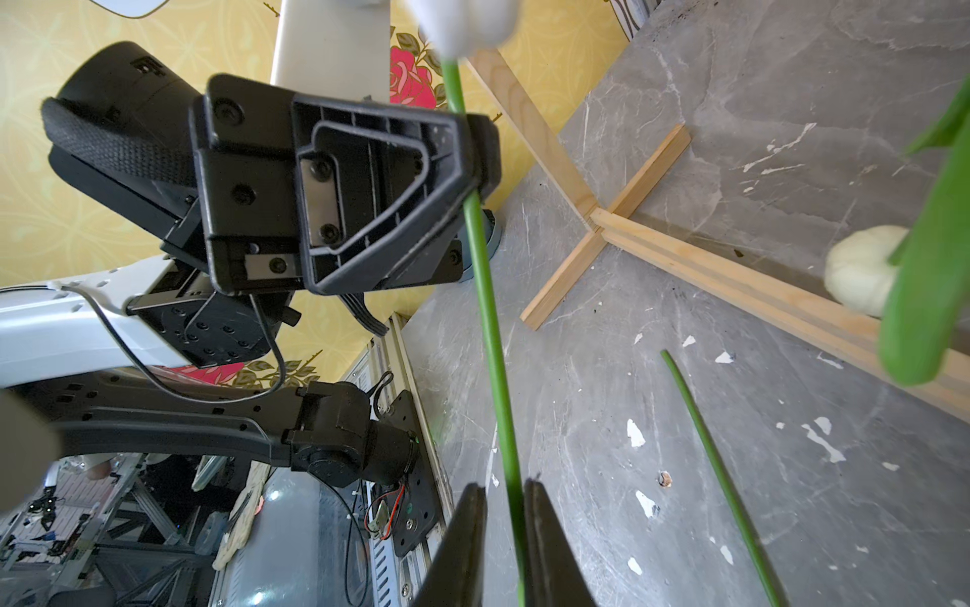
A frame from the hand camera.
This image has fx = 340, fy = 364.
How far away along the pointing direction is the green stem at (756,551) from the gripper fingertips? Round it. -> approx. 6 centimetres
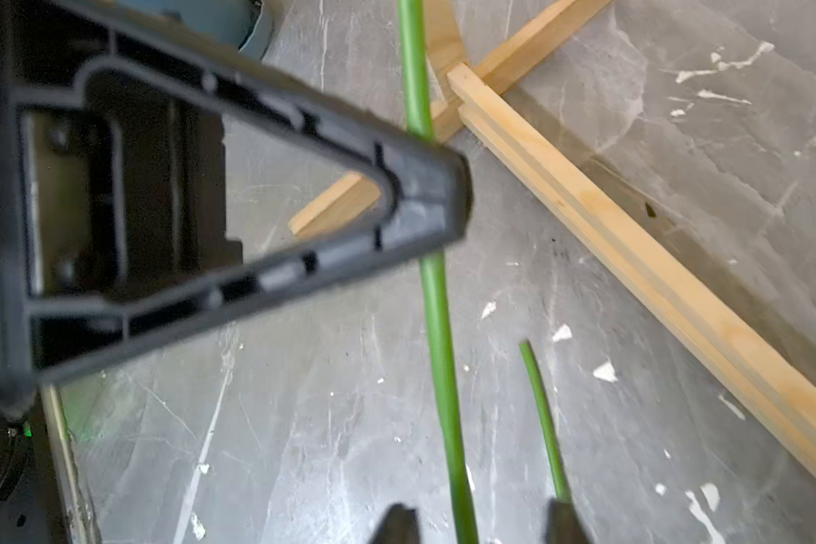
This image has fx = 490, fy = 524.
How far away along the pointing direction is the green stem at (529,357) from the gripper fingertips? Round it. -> approx. 15 centimetres
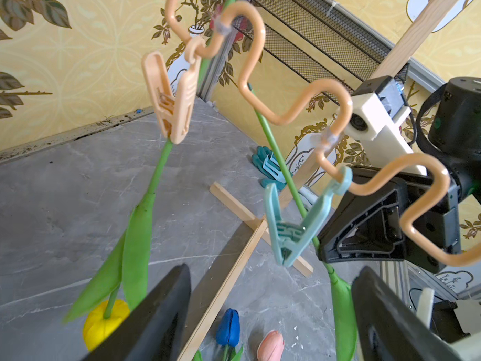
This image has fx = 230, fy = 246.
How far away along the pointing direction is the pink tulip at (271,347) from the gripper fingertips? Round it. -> approx. 11 centimetres
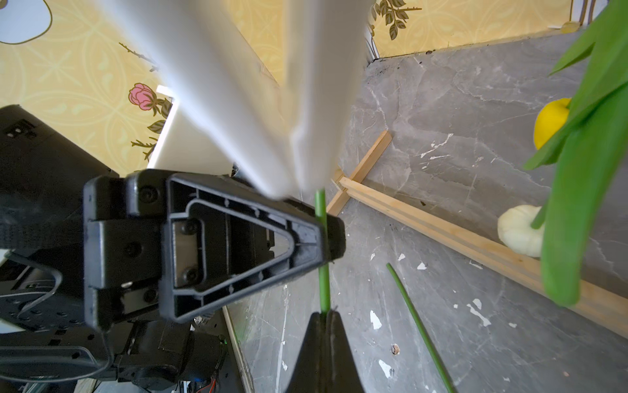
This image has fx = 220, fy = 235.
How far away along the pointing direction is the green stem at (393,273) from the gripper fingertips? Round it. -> approx. 16 centimetres
